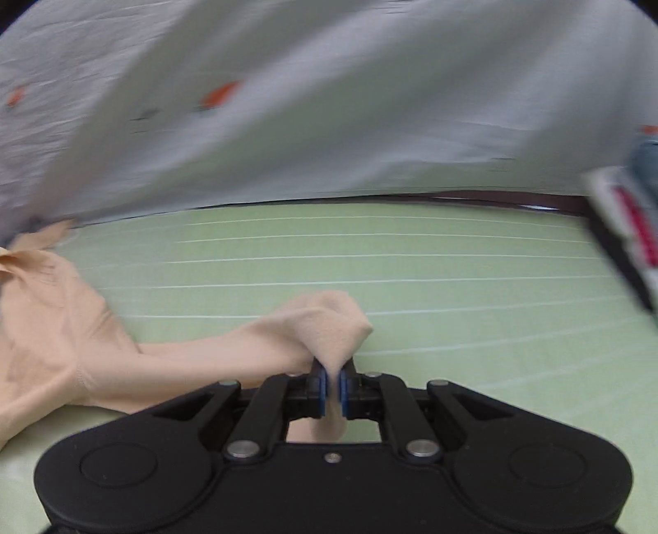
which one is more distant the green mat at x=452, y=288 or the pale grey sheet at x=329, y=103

the pale grey sheet

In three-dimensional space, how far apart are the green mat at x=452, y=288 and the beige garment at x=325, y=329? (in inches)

8.0 in

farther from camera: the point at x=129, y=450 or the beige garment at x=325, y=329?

the beige garment at x=325, y=329

